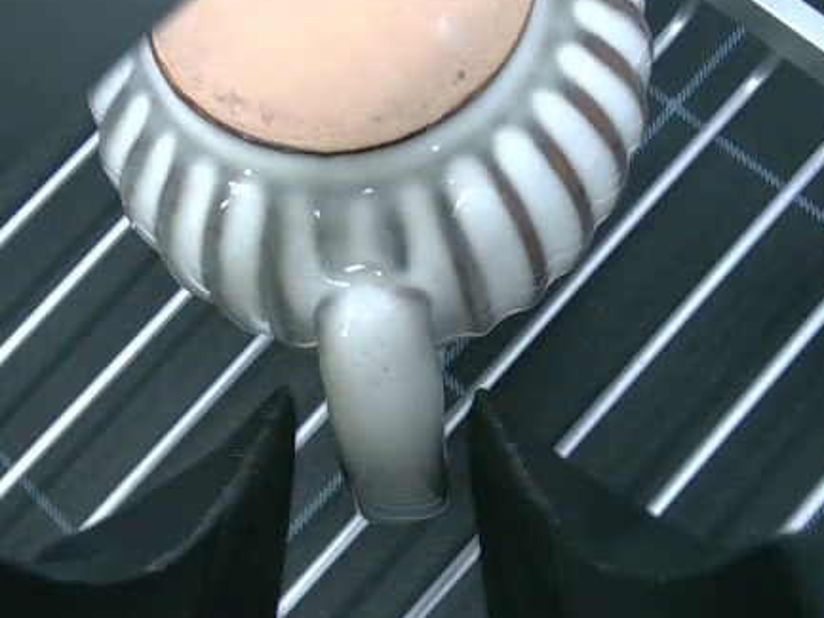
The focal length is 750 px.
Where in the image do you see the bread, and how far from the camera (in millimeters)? Not in view
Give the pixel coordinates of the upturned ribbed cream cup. (360, 111)
